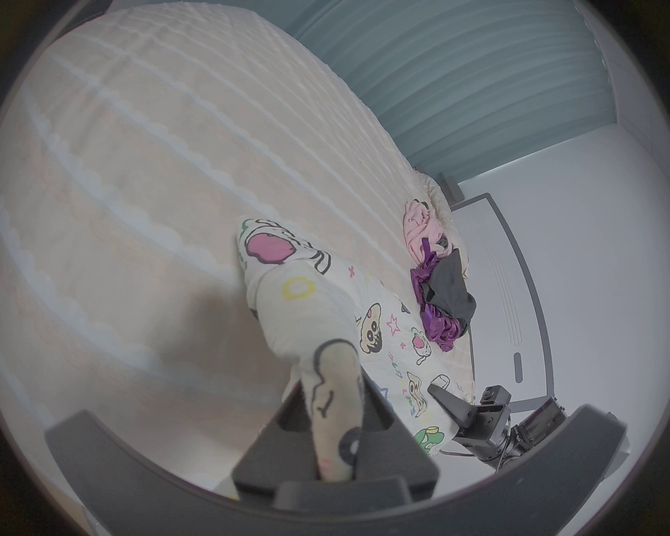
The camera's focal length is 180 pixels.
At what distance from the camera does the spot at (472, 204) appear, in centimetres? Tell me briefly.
The z-distance from the camera to the spot at (472, 204) is 119.5 centimetres.
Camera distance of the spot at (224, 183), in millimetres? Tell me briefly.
The estimated depth of the spot at (224, 183) from the camera is 142 millimetres.
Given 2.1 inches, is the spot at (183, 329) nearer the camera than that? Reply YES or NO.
NO
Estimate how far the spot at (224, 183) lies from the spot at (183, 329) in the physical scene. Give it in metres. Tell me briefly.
The distance separating the spot at (183, 329) and the spot at (224, 183) is roughly 0.128 metres.
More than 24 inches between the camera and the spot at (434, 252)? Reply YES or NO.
NO
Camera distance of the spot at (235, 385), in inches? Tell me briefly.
The distance from the camera to the spot at (235, 385) is 4.1 inches.
